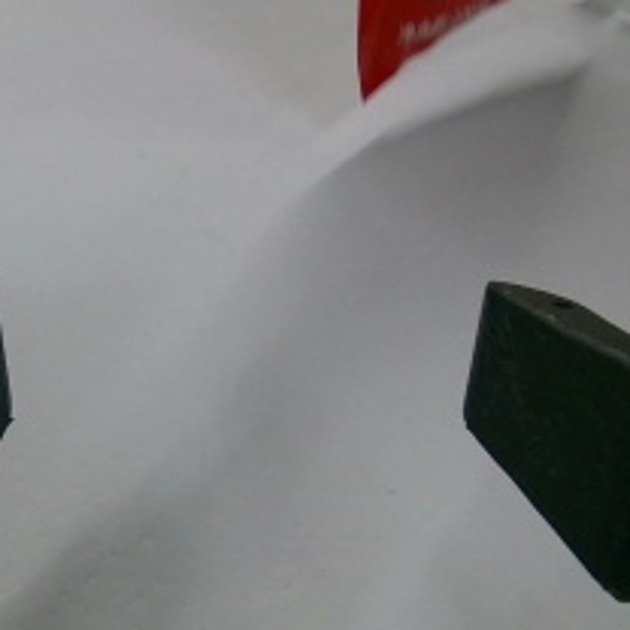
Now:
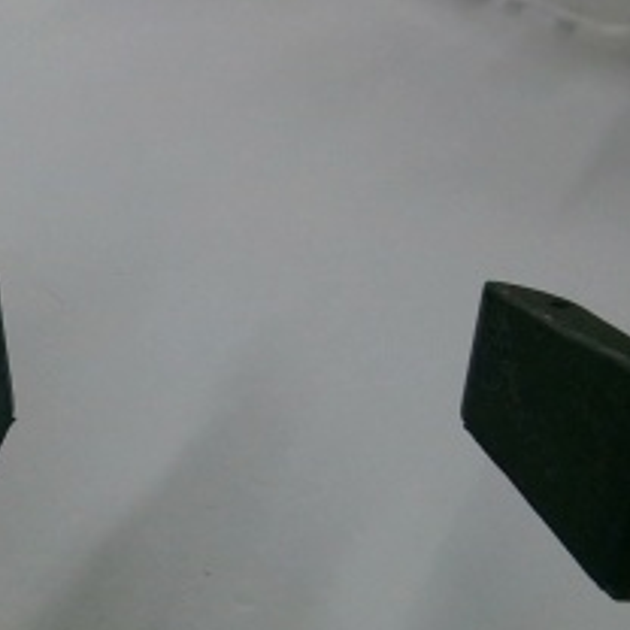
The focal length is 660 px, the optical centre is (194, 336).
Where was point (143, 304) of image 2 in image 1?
[304, 254]
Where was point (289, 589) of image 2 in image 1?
[469, 511]
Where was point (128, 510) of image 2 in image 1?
[310, 429]
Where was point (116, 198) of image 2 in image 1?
[269, 161]
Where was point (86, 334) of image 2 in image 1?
[254, 275]
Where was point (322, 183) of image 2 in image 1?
[460, 163]
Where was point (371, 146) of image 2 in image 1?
[502, 136]
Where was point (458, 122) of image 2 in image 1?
[583, 121]
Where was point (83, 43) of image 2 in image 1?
[223, 28]
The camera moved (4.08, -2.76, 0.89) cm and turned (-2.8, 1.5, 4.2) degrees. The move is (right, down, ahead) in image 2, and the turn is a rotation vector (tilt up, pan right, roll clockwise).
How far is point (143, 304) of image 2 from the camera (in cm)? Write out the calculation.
Match in image 1: (304, 254)
Lens distortion: small
With the camera's turn undone = (304, 254) rotated by (2.8, -1.5, -4.2) degrees = (280, 214)
Disparity in x = 280 − 143 = 137 px
Pixels from centre = 280 − 194 = 86 px
Depth = (focal length × move right − pixels from centre × move ahead) / disparity = (660 × 4.08 − 86 × 0.89) / 137 = (2692.8 − 76.54) / 137 = 2616.26 / 137 = 19.1 cm
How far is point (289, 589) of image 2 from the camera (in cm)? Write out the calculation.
Match in image 1: (469, 511)
Lens distortion: small
With the camera's turn undone = (469, 511) rotated by (2.8, -1.5, -4.2) degrees = (457, 456)
Disparity in x = 457 − 289 = 168 px
Pixels from centre = 457 − 194 = 263 px
Depth = (focal length × move right − pixels from centre × move ahead) / disparity = (660 × 4.08 − 263 × 0.89) / 168 = (2692.8 − 234.07) / 168 = 2458.73 / 168 = 14.6 cm
